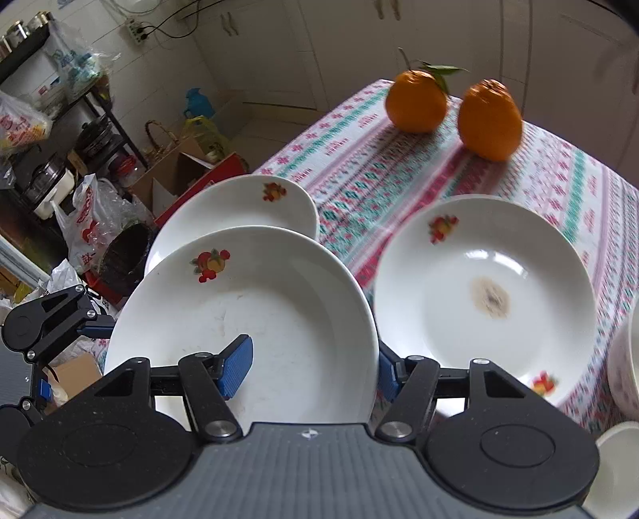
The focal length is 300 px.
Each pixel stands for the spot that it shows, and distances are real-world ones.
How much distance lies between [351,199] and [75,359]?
0.829 meters

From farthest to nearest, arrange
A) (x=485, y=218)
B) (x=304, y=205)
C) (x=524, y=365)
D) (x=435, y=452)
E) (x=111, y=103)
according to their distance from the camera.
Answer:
(x=111, y=103) → (x=304, y=205) → (x=485, y=218) → (x=524, y=365) → (x=435, y=452)

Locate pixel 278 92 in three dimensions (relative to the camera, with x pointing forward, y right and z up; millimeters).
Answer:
(1326, -162, 941)

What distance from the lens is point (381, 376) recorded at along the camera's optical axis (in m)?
0.108

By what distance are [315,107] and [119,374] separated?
57.75 inches

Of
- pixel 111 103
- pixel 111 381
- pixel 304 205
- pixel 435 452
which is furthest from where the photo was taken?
pixel 111 103

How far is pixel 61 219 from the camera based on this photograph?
876 mm

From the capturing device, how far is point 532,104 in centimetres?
60.1

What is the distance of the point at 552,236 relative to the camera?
0.185 metres

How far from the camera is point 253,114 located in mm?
1589

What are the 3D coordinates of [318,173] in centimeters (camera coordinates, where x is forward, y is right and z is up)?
(32.8, 1.0, 11.6)

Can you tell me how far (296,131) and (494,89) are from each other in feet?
4.394

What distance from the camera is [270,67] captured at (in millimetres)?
1187

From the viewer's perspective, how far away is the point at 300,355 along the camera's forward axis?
0.152m

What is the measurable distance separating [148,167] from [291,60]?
0.802 m

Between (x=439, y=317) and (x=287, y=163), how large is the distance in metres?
0.252

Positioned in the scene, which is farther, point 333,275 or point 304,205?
point 304,205

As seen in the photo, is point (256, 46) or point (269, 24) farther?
point (256, 46)

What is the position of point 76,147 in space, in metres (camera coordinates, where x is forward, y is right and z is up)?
(0.996, -1.120, 0.609)

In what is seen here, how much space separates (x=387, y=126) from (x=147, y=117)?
5.151 feet

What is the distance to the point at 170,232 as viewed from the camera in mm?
298

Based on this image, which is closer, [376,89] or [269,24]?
[376,89]

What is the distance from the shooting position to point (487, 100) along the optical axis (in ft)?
0.723
